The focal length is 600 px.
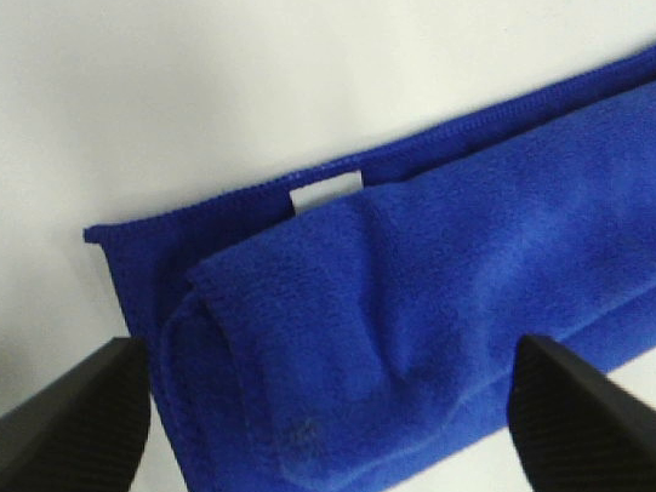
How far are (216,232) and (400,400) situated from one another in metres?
0.073

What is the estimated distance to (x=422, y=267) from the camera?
17.4cm

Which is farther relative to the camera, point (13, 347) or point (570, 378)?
point (13, 347)

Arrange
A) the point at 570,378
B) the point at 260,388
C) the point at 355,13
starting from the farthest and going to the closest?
the point at 355,13, the point at 260,388, the point at 570,378

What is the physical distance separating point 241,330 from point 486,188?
8.8 centimetres

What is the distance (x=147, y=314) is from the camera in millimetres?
175

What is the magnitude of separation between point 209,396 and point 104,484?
0.063 metres

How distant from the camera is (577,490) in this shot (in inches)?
3.80

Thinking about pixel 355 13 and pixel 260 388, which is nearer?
pixel 260 388

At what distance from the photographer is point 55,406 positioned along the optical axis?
0.090 meters

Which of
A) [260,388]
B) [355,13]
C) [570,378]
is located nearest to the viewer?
[570,378]

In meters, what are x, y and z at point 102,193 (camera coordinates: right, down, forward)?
(-0.065, -0.015, 0.173)

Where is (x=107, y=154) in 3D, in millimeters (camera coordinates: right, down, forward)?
(-64, -26, 173)

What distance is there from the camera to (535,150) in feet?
0.639

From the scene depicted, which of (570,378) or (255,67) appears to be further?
(255,67)

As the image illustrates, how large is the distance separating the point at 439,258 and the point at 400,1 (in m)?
0.089

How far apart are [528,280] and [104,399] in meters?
0.135

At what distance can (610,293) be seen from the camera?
7.85 inches

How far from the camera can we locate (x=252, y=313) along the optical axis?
15.7 cm

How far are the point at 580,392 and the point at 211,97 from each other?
0.133 metres

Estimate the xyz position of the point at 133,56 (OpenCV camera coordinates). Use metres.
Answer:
(-0.057, -0.056, 0.174)

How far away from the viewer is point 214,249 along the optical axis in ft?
0.594

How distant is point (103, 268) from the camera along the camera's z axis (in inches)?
6.85
